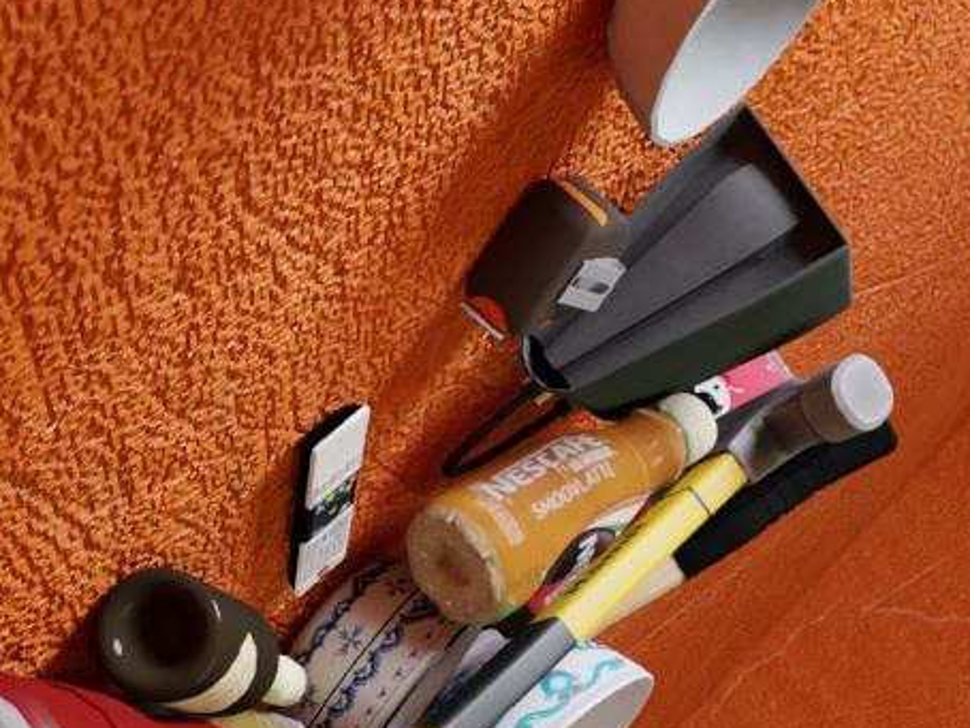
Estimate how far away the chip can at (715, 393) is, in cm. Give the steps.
Opposite edges: (733, 369), (545, 606)
Real span across the view: about 16.7 cm
Span in the image = sqrt((733 - 545)^2 + (606 - 369)^2) = 303 px
Focal length: about 1960 px
Distance from the camera = focal length * real span / span in the image = 1960 * 16.7 / 303 = 108.0 cm
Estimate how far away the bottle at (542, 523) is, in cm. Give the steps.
Opposite edges: (413, 582), (717, 426)
Real span across the view: about 15.2 cm
Span in the image = sqrt((717 - 413)^2 + (582 - 426)^2) = 342 px
Distance from the camera = focal length * real span / span in the image = 1960 * 15.2 / 342 = 87.1 cm
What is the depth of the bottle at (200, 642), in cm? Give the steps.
Opposite edges: (98, 605), (301, 702)
Real span across the view: about 8.6 cm
Span in the image = sqrt((301 - 98)^2 + (702 - 605)^2) = 225 px
Distance from the camera = focal length * real span / span in the image = 1960 * 8.6 / 225 = 74.9 cm
